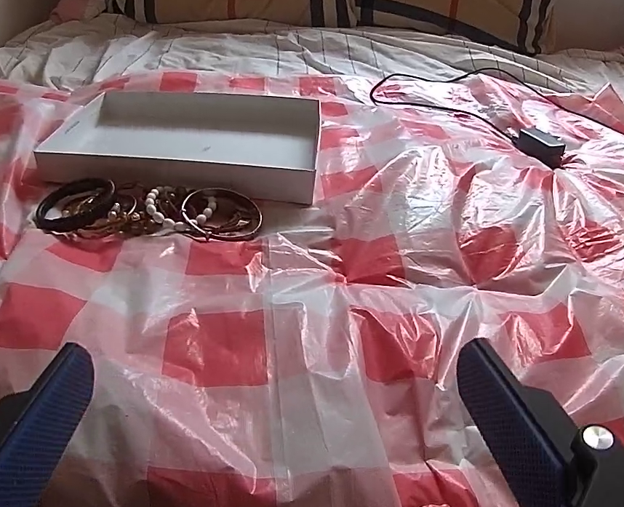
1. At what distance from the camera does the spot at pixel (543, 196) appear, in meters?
0.42 m, roughly.
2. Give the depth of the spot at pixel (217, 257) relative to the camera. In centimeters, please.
Its depth is about 33 cm.
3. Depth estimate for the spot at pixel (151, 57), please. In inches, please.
About 32 in from the camera.
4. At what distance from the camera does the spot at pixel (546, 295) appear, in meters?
Somewhere near 0.31 m.
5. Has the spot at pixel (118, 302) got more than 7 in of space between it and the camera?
yes
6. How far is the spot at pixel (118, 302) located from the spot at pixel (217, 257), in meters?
Roughly 0.09 m in a straight line.
